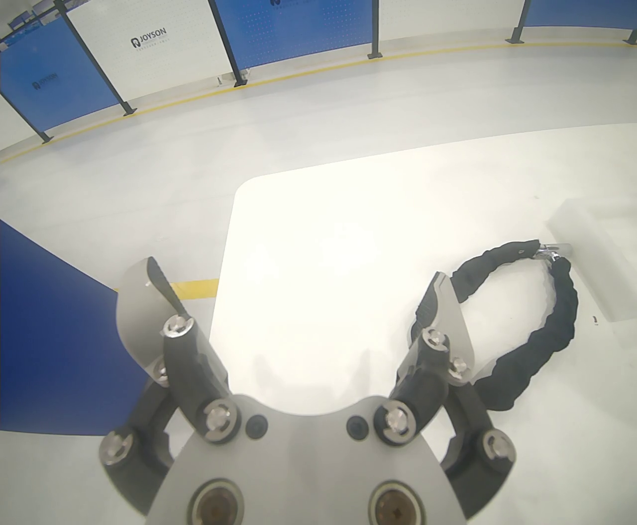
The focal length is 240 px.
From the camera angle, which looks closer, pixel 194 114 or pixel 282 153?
pixel 282 153

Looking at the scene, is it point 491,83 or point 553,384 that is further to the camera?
point 491,83

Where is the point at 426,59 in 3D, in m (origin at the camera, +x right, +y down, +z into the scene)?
(1.107, -1.927, 2.134)

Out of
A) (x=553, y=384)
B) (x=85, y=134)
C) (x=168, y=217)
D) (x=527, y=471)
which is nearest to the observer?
(x=527, y=471)

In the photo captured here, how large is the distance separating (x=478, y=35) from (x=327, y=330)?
3506 mm

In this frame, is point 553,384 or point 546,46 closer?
point 553,384

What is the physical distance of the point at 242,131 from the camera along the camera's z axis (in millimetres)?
1925

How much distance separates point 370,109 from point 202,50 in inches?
77.42

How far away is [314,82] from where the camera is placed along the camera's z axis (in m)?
2.227

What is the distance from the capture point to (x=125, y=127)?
2509 millimetres

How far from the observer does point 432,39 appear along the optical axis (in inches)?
89.59

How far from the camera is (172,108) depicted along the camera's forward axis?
2554 millimetres

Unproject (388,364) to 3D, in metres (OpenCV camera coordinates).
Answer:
(0.092, 0.119, 0.273)

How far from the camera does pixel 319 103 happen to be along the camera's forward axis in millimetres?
1968

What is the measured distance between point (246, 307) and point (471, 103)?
2.164 m

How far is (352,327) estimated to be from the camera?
30.5 centimetres

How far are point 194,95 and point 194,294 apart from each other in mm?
2656

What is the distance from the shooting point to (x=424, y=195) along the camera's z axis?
0.407 m

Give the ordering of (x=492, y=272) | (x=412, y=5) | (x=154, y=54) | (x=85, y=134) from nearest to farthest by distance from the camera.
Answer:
1. (x=492, y=272)
2. (x=412, y=5)
3. (x=154, y=54)
4. (x=85, y=134)

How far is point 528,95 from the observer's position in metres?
1.590

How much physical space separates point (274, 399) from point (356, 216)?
0.984 ft

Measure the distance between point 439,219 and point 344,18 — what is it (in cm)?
286.3

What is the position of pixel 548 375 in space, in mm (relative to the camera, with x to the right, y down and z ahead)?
(254, 120, 234)
